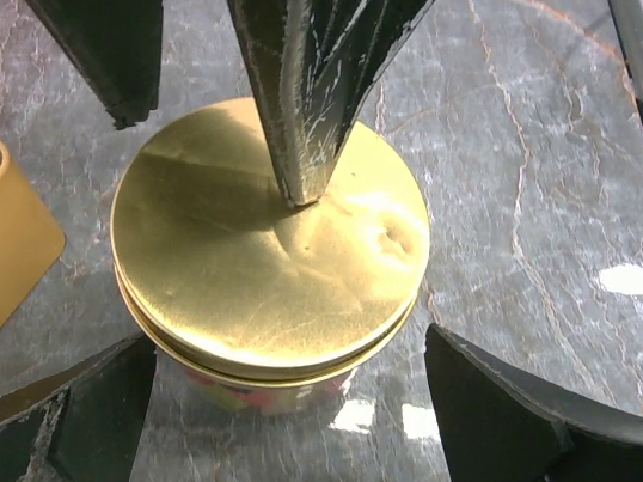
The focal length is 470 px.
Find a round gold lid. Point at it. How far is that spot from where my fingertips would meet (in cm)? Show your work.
Where the fingertips would meet: pixel (290, 340), depth ~ 14.9 cm
Round gold lid: pixel (259, 288), depth ~ 11.0 cm
Ahead = object depth - fingertip depth = 11.0 - 14.9 = -3.9 cm
Right of the fingertips ~ -0.7 cm
Down from the fingertips ~ -1.7 cm
Distance = sqrt(ahead**2 + right**2 + down**2) = sqrt((-3.9)**2 + (-0.7)**2 + (-1.7)**2) = 4.3 cm
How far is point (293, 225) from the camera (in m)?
0.118
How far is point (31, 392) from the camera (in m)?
0.095
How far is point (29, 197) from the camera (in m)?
0.160
